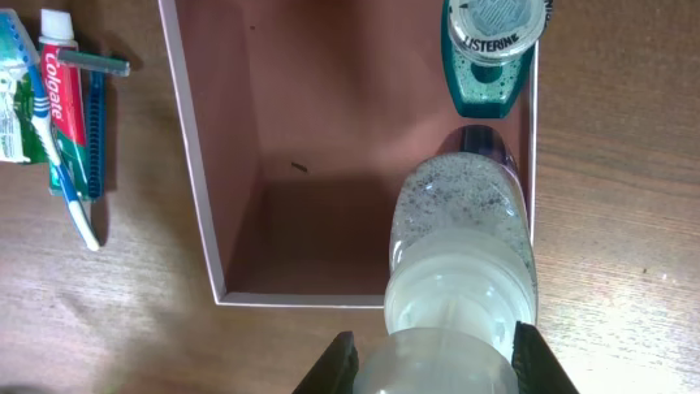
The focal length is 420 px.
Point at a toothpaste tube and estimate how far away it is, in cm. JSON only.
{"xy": [61, 77], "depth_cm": 30.7}
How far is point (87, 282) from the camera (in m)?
0.38
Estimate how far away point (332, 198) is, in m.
0.33
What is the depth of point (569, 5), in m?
0.28
